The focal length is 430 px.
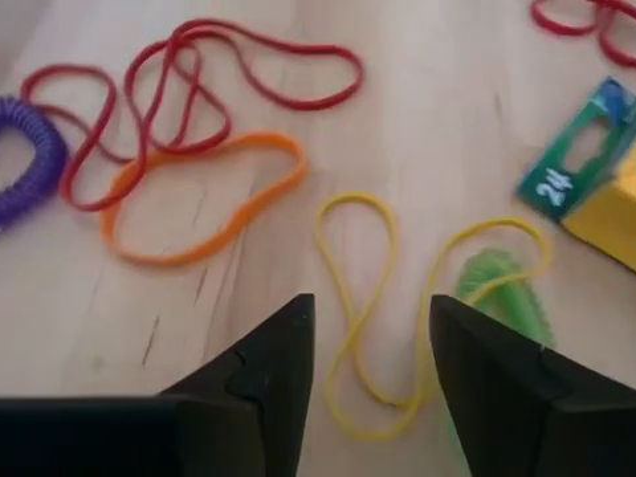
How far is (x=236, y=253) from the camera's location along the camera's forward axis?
0.14m

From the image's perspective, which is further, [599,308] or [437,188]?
[437,188]

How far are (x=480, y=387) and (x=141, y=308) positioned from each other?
10.1 centimetres

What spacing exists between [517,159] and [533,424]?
0.12 meters

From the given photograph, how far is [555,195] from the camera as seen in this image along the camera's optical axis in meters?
0.14

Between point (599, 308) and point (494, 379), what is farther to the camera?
point (599, 308)

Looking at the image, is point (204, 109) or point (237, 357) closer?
point (237, 357)

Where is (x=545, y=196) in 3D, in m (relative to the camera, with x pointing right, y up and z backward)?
(0.077, 0.014, -0.142)

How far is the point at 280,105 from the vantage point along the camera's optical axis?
168 mm

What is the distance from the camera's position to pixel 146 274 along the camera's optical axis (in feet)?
0.45

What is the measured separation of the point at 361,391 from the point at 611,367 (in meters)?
0.07

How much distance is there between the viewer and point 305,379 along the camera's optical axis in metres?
0.09

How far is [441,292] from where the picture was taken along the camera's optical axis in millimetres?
130

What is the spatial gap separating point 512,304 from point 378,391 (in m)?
0.05

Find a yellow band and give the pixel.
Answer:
(359, 305)

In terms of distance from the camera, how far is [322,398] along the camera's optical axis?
0.386 feet

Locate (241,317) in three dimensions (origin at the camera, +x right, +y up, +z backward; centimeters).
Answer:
(-2.3, -2.4, -13.0)

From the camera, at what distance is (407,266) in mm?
134
